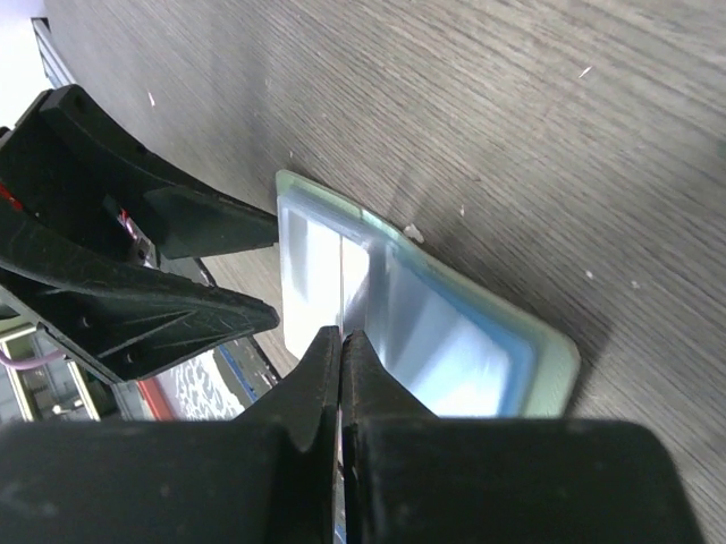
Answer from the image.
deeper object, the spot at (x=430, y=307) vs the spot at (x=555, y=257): the spot at (x=430, y=307)
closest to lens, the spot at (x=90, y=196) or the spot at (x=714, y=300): the spot at (x=714, y=300)
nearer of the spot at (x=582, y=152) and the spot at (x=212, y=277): the spot at (x=582, y=152)
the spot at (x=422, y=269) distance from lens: 18 centimetres
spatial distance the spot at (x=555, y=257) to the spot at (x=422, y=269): 5 centimetres
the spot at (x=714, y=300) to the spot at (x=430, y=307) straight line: 9 centimetres
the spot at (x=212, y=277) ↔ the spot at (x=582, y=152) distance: 32 centimetres
